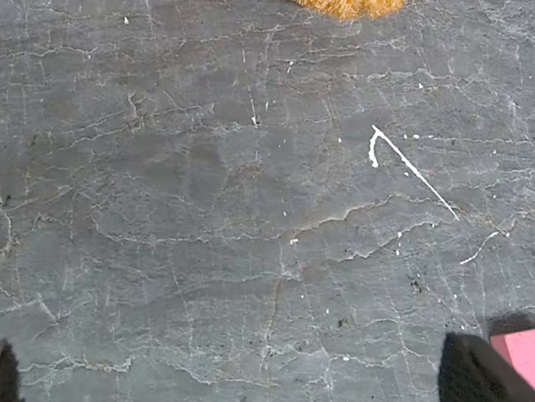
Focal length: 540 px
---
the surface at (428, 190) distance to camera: 33 centimetres
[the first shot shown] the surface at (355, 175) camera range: 32 centimetres
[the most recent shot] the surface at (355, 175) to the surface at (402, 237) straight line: 4 centimetres
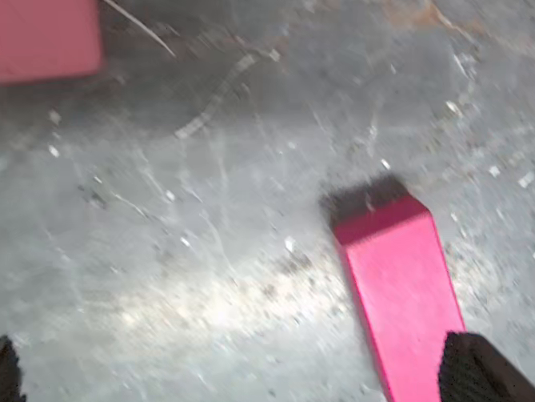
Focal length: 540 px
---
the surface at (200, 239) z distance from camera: 17 centimetres
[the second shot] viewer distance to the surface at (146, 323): 18 centimetres
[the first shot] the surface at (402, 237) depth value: 32 centimetres
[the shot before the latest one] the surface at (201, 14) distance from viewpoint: 33 centimetres
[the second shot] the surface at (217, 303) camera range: 18 centimetres
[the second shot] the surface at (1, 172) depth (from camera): 16 centimetres
